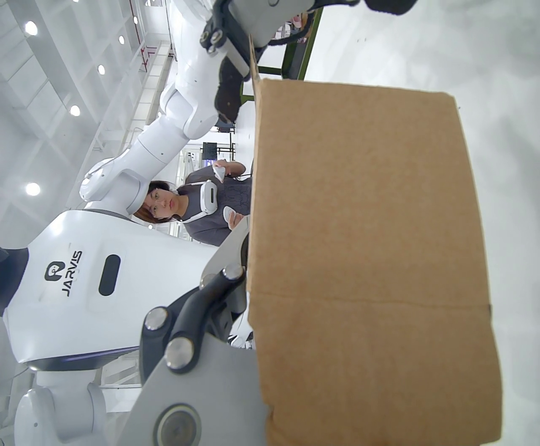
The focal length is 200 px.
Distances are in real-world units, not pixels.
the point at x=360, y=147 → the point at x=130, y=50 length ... 8270 mm.
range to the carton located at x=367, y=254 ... 56 mm.
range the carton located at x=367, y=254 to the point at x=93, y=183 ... 587 mm.
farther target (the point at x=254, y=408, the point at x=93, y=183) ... The point at x=93, y=183.
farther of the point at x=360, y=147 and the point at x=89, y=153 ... The point at x=89, y=153.
